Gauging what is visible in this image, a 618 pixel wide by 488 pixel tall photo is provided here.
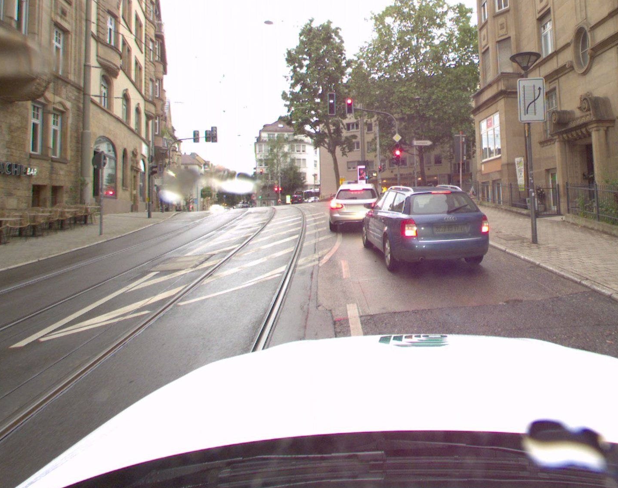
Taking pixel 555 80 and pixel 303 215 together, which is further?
pixel 303 215

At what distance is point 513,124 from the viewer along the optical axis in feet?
55.9

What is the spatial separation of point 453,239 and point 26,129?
17.4m

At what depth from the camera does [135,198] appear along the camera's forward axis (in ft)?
109

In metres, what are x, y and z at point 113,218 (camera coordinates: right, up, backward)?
(-9.11, 1.42, -23.37)

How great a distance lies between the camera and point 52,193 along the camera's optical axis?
20.5 meters

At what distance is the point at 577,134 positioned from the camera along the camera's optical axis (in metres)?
12.3

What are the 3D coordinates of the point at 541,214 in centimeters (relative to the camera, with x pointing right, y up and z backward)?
(845, 94, -1390)

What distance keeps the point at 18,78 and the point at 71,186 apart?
610cm

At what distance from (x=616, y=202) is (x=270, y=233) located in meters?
9.90

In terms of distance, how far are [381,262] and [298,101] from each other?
52653 millimetres

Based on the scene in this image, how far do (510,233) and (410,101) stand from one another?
115ft

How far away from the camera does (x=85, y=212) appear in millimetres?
19839

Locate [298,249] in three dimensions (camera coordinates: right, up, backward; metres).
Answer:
(-0.13, -0.09, -10.16)

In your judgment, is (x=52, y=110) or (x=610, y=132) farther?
(x=52, y=110)

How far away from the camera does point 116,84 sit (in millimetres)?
27410

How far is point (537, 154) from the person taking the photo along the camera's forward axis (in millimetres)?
16172

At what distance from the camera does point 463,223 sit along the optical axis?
6494mm

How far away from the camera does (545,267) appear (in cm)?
660

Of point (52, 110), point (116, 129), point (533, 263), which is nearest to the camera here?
point (533, 263)

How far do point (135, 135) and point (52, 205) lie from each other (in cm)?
1360

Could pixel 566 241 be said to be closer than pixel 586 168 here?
Yes

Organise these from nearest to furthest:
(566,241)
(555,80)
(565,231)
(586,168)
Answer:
(566,241) < (565,231) < (586,168) < (555,80)
